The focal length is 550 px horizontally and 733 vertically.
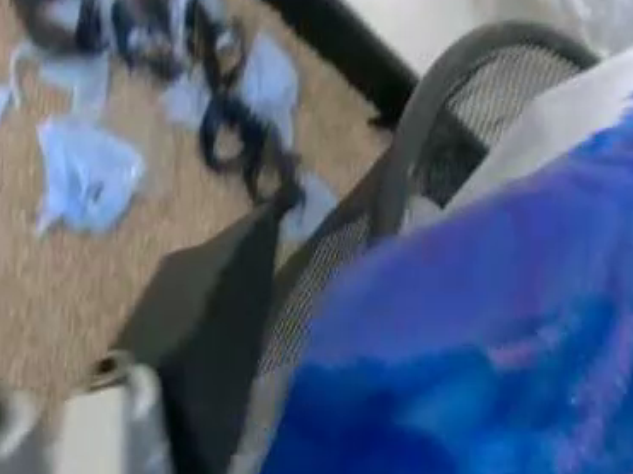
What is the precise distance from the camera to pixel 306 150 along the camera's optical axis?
0.468 m

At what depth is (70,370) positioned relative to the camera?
0.346 metres

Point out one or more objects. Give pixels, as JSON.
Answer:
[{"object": "trash bin", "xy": [505, 86]}]

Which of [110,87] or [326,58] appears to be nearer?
[110,87]

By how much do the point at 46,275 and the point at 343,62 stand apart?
27.2cm

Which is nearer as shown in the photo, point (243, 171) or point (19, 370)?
point (19, 370)

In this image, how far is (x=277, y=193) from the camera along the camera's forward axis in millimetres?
441

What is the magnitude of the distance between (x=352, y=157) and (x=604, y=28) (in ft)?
0.755

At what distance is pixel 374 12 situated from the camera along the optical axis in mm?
464

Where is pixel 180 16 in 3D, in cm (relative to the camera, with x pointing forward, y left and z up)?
(43.3, 10.1, 12.4)

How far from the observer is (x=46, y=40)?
1.274ft

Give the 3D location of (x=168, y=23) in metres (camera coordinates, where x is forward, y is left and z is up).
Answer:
(0.429, 0.108, 0.119)

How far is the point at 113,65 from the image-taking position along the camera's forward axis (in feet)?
1.330

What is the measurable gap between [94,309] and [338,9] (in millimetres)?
260

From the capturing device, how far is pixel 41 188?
1.197 ft

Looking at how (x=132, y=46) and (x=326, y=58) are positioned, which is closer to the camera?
(x=132, y=46)

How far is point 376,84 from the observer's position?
0.504m

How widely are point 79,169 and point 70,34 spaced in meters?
0.073
